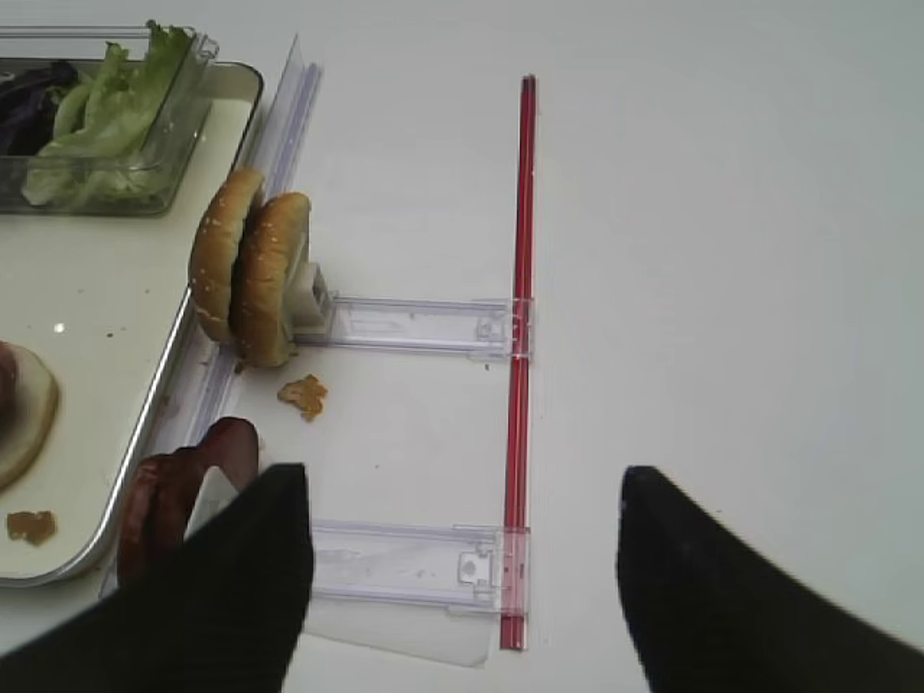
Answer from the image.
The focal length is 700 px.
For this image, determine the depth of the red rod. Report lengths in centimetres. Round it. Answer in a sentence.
It's 40 centimetres away.
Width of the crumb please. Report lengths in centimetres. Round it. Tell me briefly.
Looks like 2 centimetres.
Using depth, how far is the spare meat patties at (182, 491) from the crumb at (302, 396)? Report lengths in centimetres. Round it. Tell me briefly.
Estimated: 9 centimetres.
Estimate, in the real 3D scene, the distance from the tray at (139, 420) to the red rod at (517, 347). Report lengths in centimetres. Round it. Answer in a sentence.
I get 20 centimetres.
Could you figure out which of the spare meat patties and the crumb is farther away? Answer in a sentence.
The crumb lies farther out.
